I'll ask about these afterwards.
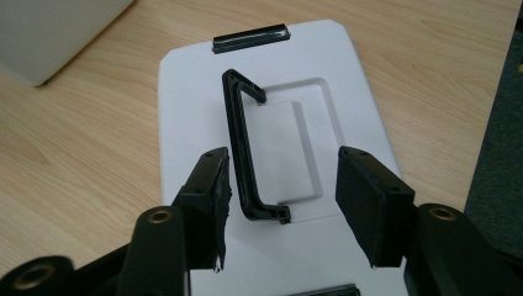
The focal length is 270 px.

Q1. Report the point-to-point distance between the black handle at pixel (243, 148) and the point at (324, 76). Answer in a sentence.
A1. Going straight from the black handle at pixel (243, 148) to the point at (324, 76) covers 106 mm.

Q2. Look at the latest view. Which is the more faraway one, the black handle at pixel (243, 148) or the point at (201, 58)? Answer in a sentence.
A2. Of the black handle at pixel (243, 148) and the point at (201, 58), the one sitting further away is the point at (201, 58).

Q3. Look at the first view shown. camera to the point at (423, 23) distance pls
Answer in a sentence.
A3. From where the picture was taken, the point at (423, 23) is about 262 mm away.

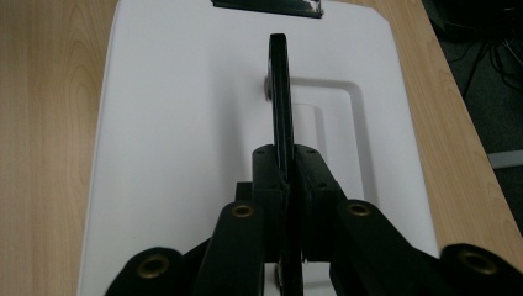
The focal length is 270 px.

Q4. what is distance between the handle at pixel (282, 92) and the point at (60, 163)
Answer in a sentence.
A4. The handle at pixel (282, 92) and the point at (60, 163) are 250 mm apart.

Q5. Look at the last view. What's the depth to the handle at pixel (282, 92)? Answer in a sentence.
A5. The camera depth at the handle at pixel (282, 92) is 102 mm.

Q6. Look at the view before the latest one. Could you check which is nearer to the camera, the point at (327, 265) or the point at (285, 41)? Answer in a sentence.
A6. The nearer to the camera, of the point at (327, 265) and the point at (285, 41), is the point at (327, 265).

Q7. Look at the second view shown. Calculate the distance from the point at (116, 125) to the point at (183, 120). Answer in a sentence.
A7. Between the point at (116, 125) and the point at (183, 120), the distance is 32 mm.

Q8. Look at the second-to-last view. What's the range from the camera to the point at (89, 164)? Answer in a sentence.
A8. From the lens, the point at (89, 164) is about 239 mm away.

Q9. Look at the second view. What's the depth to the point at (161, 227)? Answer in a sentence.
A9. By my estimate, the point at (161, 227) is 122 mm from the camera.

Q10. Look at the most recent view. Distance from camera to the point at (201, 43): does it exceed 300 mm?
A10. no

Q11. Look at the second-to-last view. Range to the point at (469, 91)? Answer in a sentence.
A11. The camera's distance to the point at (469, 91) comes out to 234 mm.

